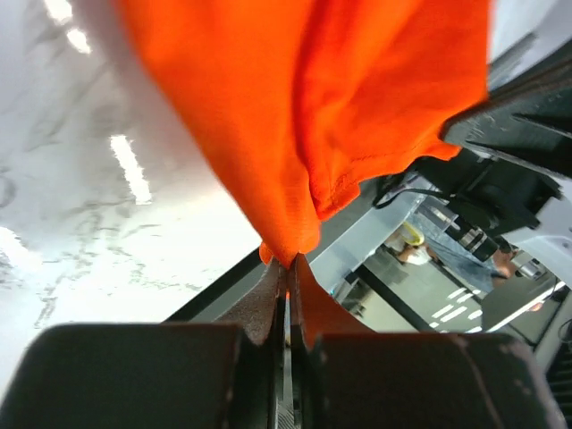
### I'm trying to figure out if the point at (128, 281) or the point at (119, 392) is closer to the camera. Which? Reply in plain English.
Depth-wise, of the point at (128, 281) and the point at (119, 392), the nearer is the point at (119, 392).

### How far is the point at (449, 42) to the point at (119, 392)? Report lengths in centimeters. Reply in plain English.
The real-world distance between the point at (449, 42) and the point at (119, 392) is approximately 19.4 centimeters.

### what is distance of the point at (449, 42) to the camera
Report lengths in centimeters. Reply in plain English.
Relative to the camera, the point at (449, 42) sits at a depth of 16.9 centimeters.

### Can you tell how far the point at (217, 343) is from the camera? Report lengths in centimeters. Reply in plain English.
The depth of the point at (217, 343) is 3.3 centimeters.

